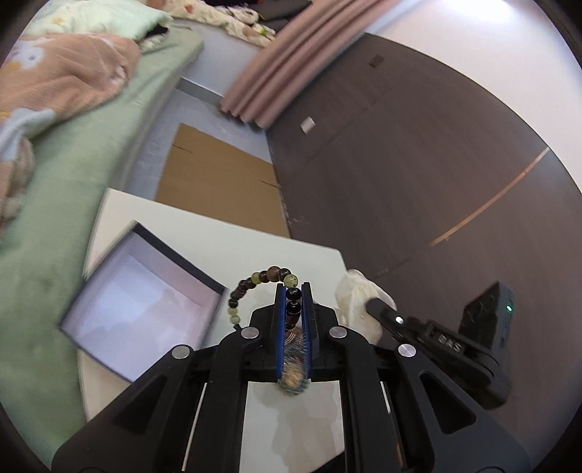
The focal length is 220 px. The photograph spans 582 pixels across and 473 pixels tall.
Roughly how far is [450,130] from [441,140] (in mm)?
68

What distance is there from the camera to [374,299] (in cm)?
20.4

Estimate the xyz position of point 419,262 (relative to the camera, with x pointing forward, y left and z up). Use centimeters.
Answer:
(66.9, -43.7, -9.8)

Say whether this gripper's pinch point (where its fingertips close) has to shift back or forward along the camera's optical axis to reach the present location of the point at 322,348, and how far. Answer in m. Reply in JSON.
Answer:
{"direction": "back", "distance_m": 0.055}

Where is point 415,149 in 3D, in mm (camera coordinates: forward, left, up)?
(757, -499, 339)

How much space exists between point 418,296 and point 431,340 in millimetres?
605

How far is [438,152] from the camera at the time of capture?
0.678 metres

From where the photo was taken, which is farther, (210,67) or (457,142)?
(210,67)

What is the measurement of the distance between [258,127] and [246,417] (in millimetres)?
1902

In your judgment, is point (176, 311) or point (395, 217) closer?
point (176, 311)

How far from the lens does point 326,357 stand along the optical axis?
0.234 feet

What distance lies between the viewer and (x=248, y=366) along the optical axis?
0.214 feet

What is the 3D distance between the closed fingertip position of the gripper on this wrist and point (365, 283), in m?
0.111

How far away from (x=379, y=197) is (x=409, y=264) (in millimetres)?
300

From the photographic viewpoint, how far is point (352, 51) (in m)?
1.152

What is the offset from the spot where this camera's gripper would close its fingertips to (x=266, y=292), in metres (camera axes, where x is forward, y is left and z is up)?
(0.165, 0.033, -0.045)

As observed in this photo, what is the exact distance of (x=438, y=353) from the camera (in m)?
0.130

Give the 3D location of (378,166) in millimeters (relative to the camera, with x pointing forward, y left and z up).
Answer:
(876, -374, 285)

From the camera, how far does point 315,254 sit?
41.9 cm

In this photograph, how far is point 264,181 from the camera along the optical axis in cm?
132.2

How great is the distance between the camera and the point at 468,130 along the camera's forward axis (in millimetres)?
583

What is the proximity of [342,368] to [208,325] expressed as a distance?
141mm

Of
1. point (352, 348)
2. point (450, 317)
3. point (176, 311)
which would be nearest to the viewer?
point (352, 348)

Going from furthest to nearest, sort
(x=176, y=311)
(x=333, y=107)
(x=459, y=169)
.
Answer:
(x=333, y=107)
(x=459, y=169)
(x=176, y=311)

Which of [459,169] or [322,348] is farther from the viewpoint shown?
[459,169]

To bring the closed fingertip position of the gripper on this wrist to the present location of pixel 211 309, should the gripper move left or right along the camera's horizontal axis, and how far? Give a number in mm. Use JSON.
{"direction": "left", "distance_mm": 70}

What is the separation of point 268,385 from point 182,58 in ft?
3.255
